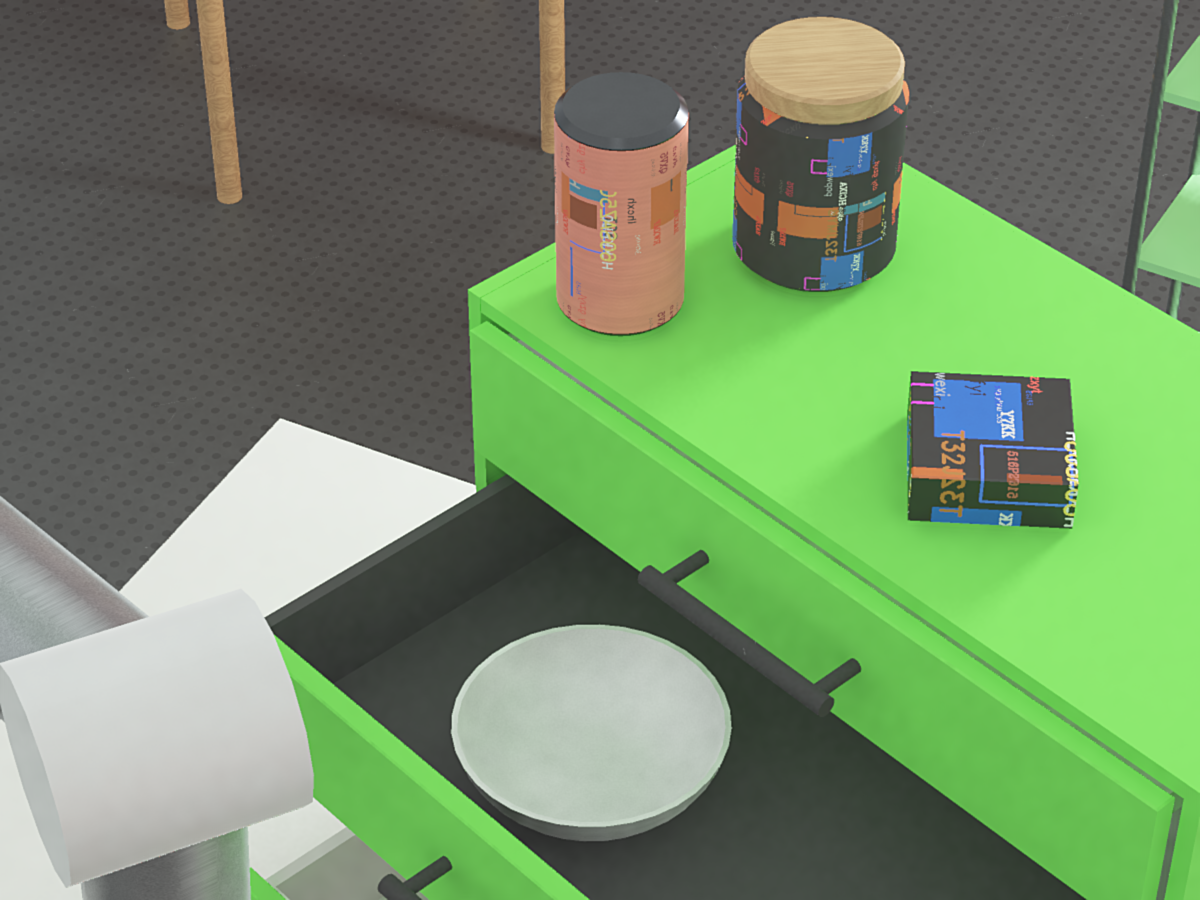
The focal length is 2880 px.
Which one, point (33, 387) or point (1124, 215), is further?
point (1124, 215)

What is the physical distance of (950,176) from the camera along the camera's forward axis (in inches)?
130.03

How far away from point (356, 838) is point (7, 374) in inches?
59.38

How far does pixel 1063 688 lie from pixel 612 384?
0.292 metres

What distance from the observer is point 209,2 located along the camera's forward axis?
3.091 meters

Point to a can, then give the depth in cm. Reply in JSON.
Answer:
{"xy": [620, 202], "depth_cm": 141.2}

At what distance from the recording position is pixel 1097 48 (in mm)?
3507

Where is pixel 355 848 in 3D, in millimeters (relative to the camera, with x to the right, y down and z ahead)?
(-139, 227, 1638)

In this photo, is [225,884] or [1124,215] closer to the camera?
[225,884]

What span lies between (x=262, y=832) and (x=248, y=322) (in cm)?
142.0

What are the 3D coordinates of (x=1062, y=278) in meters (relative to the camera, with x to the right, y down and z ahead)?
(0.242, -0.090, 1.509)

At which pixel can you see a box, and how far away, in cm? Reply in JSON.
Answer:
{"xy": [991, 450], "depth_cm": 135.9}

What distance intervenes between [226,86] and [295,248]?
0.633 feet

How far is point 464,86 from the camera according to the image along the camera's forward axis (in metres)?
3.445

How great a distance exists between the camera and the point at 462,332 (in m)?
3.084

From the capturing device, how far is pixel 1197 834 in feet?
4.091

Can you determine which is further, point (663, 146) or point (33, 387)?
point (33, 387)

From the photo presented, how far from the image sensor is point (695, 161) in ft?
10.911

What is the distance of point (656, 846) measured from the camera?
145.8 cm
